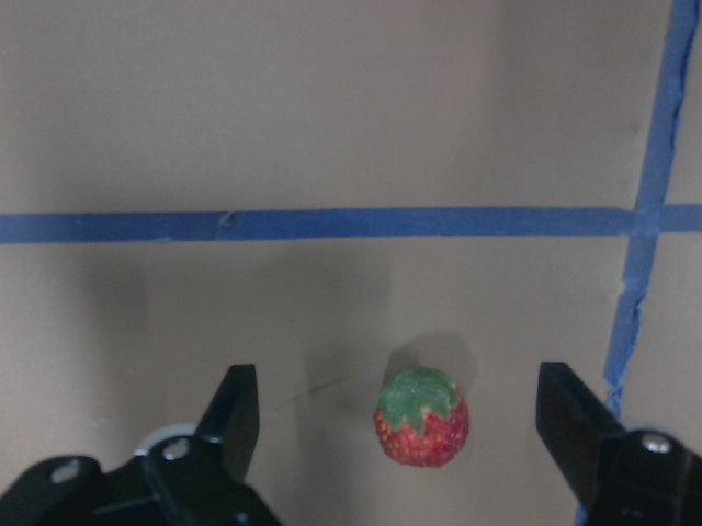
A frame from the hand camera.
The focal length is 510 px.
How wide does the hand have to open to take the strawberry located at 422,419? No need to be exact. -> I'd estimate 3cm.
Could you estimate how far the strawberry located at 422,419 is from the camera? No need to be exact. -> I'd say 16cm.
